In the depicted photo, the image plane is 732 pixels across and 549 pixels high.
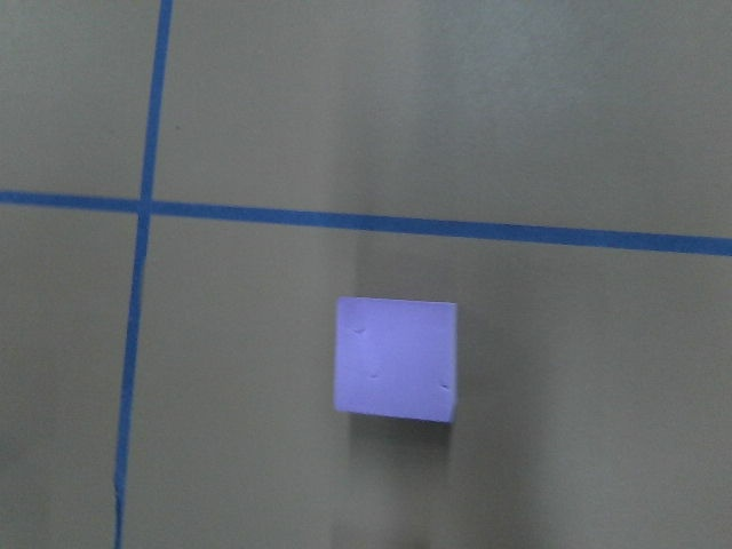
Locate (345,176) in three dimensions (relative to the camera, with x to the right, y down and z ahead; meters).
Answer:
(-0.012, -0.058, 0.322)

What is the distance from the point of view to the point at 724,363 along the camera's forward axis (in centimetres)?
26.6

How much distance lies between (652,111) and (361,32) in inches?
6.83

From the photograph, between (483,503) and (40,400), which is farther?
(40,400)

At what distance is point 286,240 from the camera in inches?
12.92

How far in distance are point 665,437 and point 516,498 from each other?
3.24 inches

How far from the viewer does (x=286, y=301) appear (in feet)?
1.068

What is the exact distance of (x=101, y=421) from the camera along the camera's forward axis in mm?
353

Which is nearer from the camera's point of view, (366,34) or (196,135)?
(366,34)

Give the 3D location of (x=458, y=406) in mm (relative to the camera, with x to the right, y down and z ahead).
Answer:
(51, 74, 293)

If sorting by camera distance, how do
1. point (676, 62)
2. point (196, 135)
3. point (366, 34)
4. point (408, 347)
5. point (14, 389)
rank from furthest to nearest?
point (14, 389) > point (196, 135) > point (366, 34) > point (676, 62) > point (408, 347)

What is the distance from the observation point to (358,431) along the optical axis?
308 millimetres

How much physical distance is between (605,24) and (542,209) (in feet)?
0.357

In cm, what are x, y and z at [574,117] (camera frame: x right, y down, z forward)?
(11.6, -8.6, 29.2)

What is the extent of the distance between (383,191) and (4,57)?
1.026 ft

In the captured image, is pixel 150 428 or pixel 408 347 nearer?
pixel 408 347

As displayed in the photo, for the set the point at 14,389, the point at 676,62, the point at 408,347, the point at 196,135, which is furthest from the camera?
the point at 14,389

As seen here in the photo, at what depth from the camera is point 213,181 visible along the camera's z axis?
34.4cm

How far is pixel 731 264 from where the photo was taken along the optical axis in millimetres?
269

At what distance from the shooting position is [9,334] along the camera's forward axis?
37.5cm

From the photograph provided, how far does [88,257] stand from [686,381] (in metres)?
0.372

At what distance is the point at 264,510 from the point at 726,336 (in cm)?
27.3

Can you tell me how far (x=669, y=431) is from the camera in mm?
269
